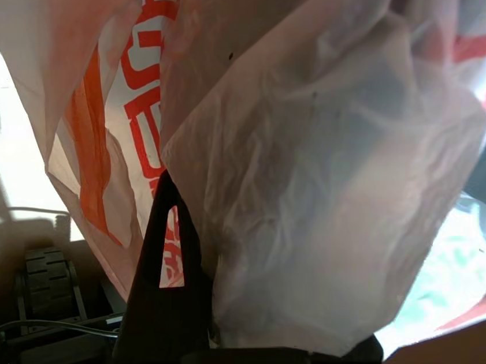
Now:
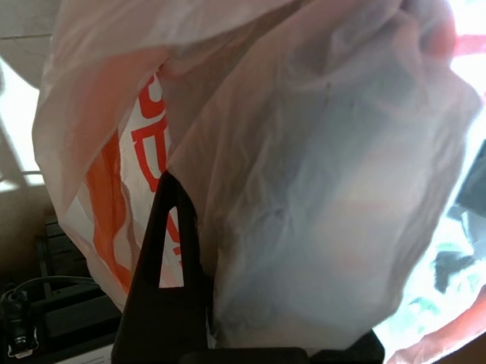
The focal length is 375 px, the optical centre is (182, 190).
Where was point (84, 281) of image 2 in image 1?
[61, 325]
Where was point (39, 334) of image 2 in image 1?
out of view
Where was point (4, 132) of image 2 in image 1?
out of view
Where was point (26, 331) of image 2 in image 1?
out of view
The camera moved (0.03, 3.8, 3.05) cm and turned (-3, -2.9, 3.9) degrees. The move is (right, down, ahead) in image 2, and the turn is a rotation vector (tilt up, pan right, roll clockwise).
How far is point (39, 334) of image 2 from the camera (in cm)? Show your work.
Match in image 1: out of view, so can't triangulate
Depth: about 38.5 cm
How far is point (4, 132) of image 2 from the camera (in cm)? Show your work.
Match in image 1: out of view, so can't triangulate
Depth: about 47.2 cm
